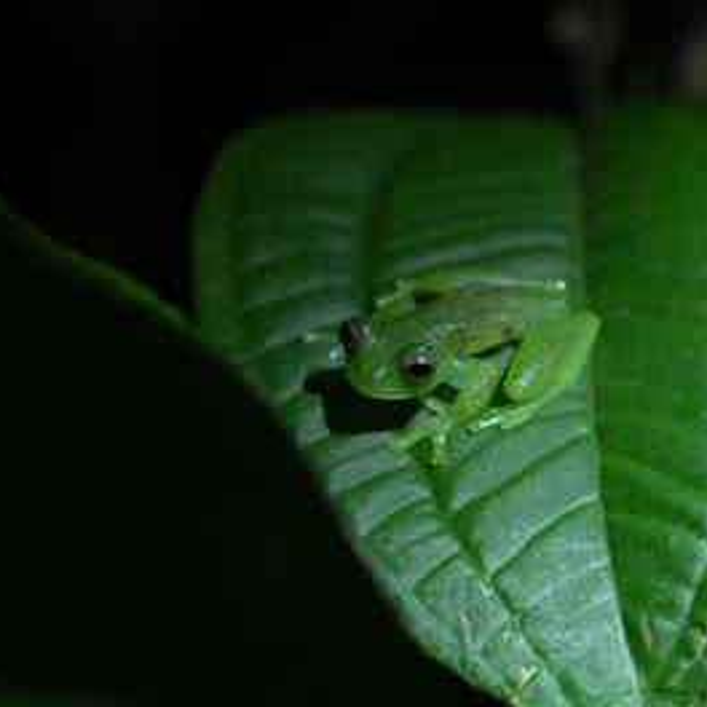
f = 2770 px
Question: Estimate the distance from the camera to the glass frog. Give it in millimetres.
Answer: It's about 246mm away.

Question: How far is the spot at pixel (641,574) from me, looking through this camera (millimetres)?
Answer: 213mm or so.

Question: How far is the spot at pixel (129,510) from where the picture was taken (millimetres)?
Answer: That's 180mm.

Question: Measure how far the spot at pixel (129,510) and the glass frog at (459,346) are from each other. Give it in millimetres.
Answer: About 70mm.

